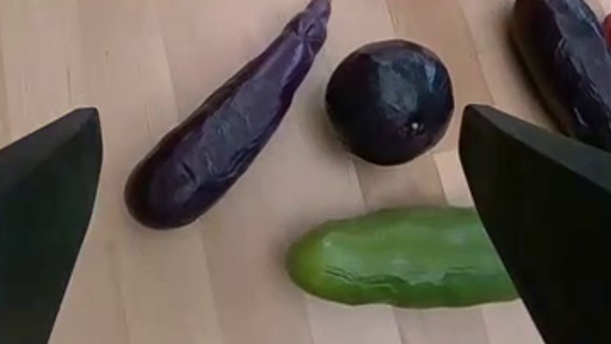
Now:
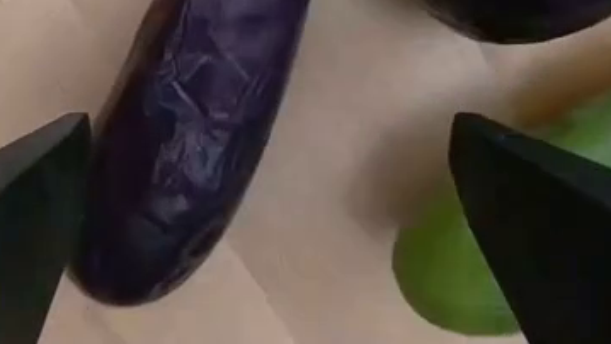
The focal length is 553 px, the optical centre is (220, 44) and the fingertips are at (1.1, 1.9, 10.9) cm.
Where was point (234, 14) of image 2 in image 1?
[252, 104]
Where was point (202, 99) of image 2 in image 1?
[227, 133]
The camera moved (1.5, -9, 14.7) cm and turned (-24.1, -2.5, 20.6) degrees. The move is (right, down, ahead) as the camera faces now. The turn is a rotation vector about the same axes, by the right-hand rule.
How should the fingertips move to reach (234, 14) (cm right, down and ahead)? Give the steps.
Match in image 1: (252, 104)
Lens distortion: small
Without the rotation = (252, 104) rotated by (24.1, 2.5, -20.6) degrees = (255, -151)
Shift in y = -151 - 14 = -165 px
Pixels from centre = -151 - 44 = -195 px
Depth = (focal length * move down - pixels from centre * move ahead) / shift = (553 * (-9) - (-195) * 14.7) / (-165) = (-4977 - (-2866.5)) / (-165) = -2110.5 / (-165) = 12.8 cm
Right of the camera = (x - centre x) * depth / focal length = (234 - 220) * 12.8 / 553 = 0.3 cm
Down from the camera = (y - centre y) * depth / focal length = (14 - 44) * 12.8 / 553 = -0.7 cm
From the fingertips = (right, down, depth) - fingertips = (0.3, -0.7, 12.8) - (1.1, 1.9, 10.9) = (-0.8, -2.6, 1.9) cm
Would the fingertips close on that exact spot? no
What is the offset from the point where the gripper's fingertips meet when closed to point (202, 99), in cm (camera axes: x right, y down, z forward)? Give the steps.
Match in image 1: (227, 133)
Lens distortion: small
Without the rotation = (227, 133) rotated by (24.1, 2.5, -20.6) degrees = (240, -112)
Shift in y = -112 - 99 = -211 px
Pixels from centre = -112 - 44 = -156 px
Depth = (focal length * move down - pixels from centre * move ahead) / shift = (553 * (-9) - (-156) * 14.7) / (-211) = (-4977 - (-2293.2)) / (-211) = -2683.8 / (-211) = 12.7 cm
Right of the camera = (x - centre x) * depth / focal length = (202 - 220) * 12.7 / 553 = -0.4 cm
Down from the camera = (y - centre y) * depth / focal length = (99 - 44) * 12.7 / 553 = 1.3 cm
From the fingertips = (right, down, depth) - fingertips = (-0.4, 1.3, 12.7) - (1.1, 1.9, 10.9) = (-1.5, -0.6, 1.8) cm
Would the fingertips close on that exact spot? no
